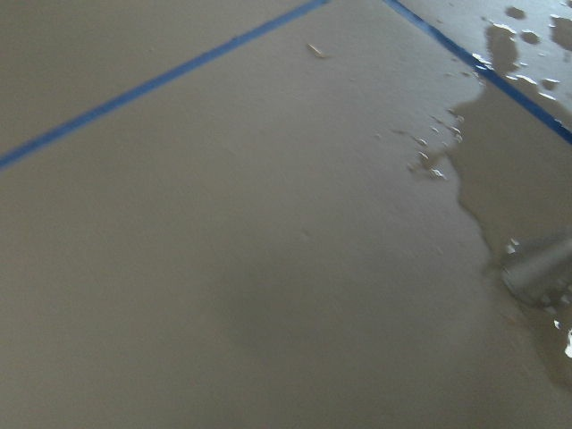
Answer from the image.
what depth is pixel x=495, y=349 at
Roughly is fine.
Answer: 23 cm
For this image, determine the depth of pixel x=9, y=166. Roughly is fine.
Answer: 27 cm
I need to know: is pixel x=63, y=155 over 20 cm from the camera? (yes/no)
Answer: yes
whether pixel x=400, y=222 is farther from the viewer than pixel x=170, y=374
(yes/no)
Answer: yes
